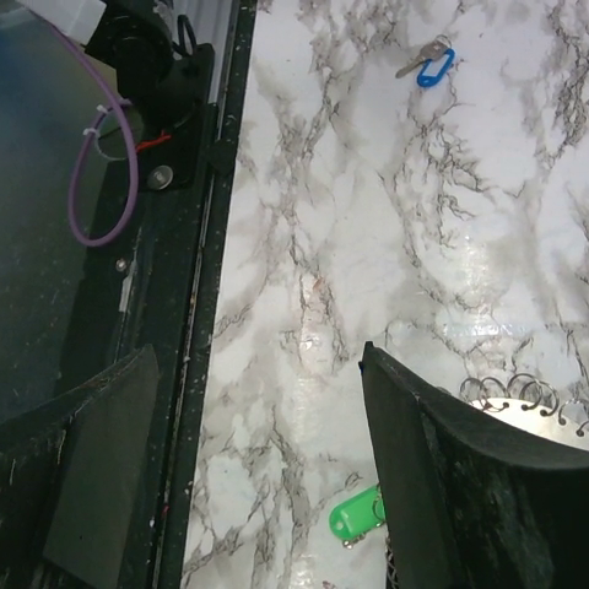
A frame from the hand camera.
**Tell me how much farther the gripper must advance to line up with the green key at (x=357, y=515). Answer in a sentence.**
Depth-wise, along the approach, the green key at (x=357, y=515) lies in front of the fingers by 14 millimeters.

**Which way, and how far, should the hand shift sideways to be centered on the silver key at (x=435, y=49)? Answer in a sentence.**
For the fingers to line up with the silver key at (x=435, y=49), the hand should shift 160 millimeters to the right.

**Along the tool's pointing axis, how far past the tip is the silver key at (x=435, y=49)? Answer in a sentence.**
The along-axis distance from the fingertips to the silver key at (x=435, y=49) works out to 397 millimeters.

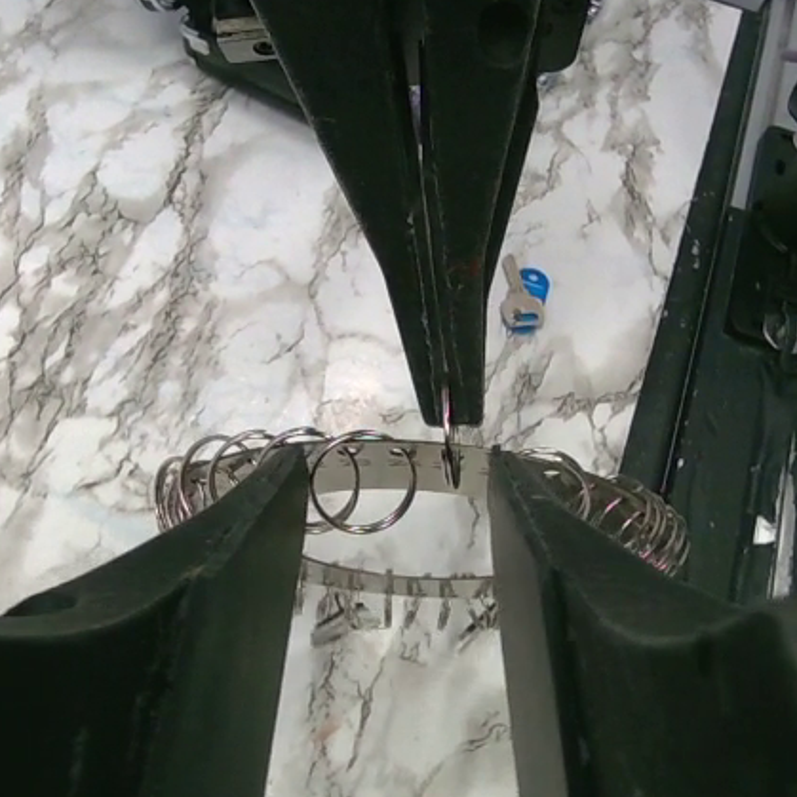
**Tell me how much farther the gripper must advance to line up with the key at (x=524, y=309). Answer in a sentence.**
Depth-wise, along the approach, the key at (x=524, y=309) lies in front of the fingers by 231 millimeters.

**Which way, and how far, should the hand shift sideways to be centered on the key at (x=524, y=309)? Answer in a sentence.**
For the fingers to line up with the key at (x=524, y=309), the hand should shift 62 millimeters to the right.

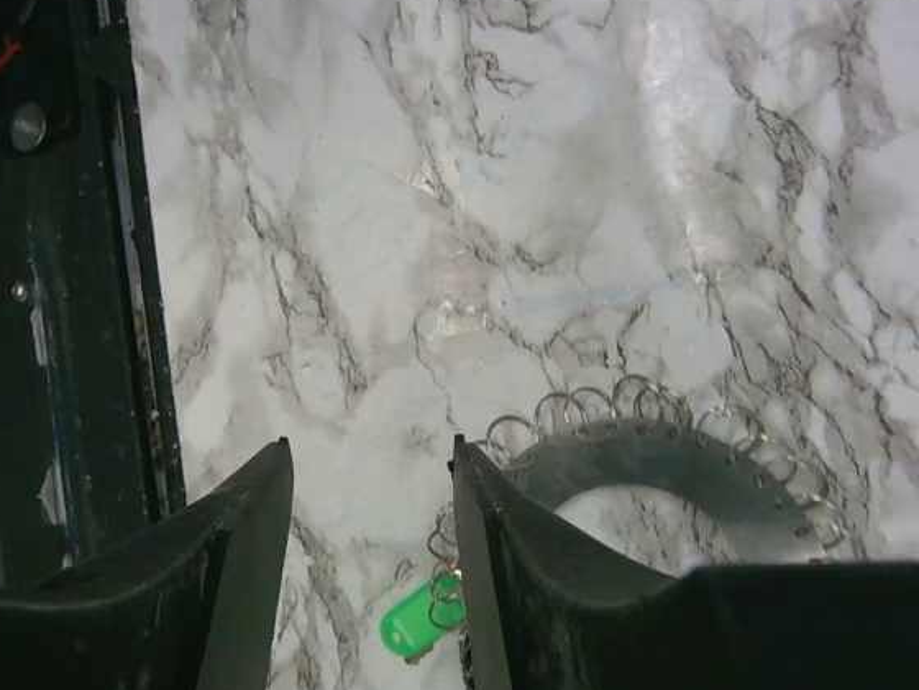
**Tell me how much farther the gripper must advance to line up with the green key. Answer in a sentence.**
Depth-wise, along the approach, the green key lies in front of the fingers by 18 millimeters.

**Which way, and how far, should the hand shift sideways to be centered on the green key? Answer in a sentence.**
For the fingers to line up with the green key, the hand should shift 12 millimeters to the right.

